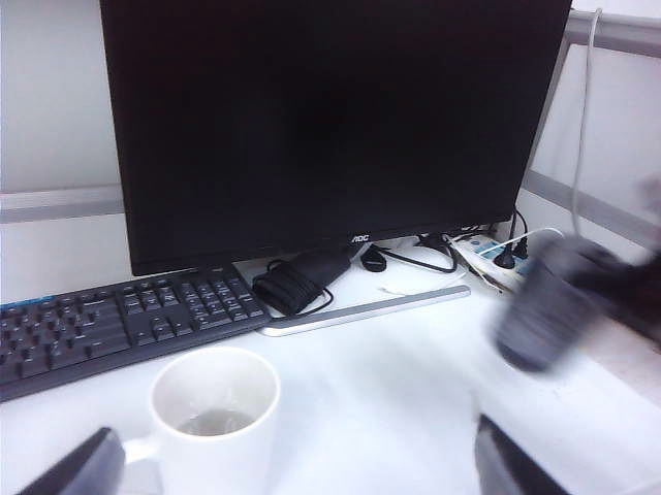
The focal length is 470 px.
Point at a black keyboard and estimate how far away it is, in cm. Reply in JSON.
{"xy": [63, 339], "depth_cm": 47.1}
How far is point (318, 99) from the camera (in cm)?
48.6
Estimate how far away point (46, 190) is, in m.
0.58
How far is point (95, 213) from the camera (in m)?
0.61
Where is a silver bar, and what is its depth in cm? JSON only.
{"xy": [279, 329], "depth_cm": 55.1}
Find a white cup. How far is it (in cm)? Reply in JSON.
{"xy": [230, 381], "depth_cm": 35.3}
